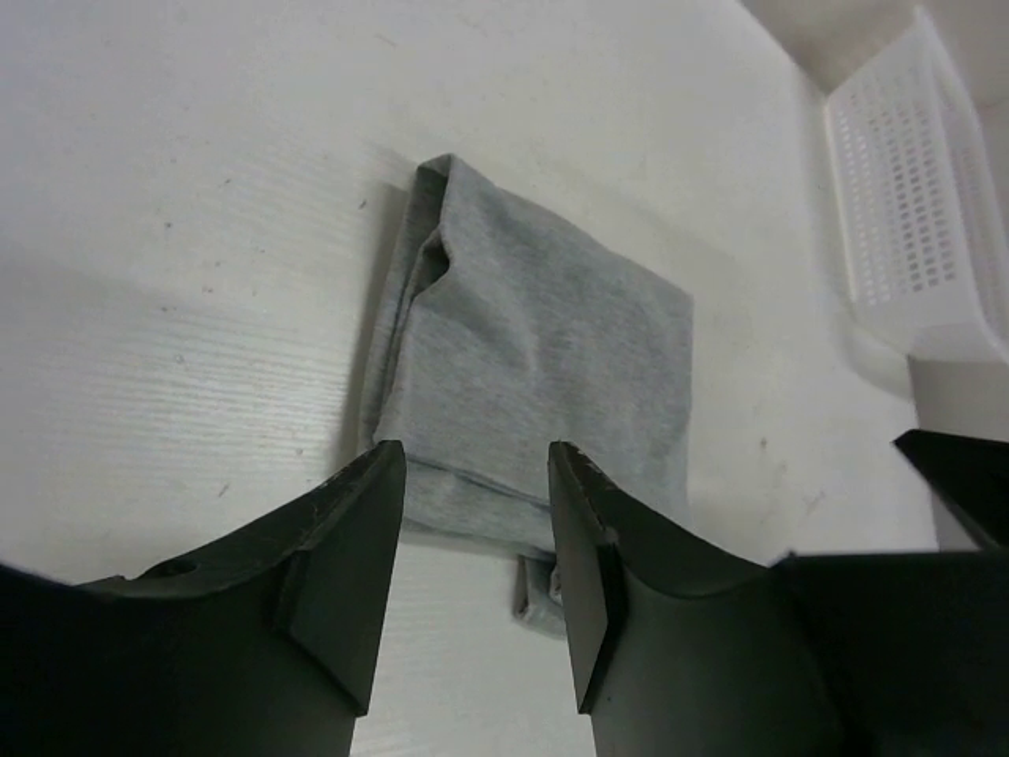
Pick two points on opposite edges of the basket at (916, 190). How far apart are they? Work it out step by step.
True size ≈ 33.1 cm
Edge pixels: (897, 40), (941, 360)
Size in the image = √((941 - 897)² + (360 - 40)²) = 323 px
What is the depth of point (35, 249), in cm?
17.8
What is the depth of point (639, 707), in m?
0.07
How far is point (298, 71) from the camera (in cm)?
24.7
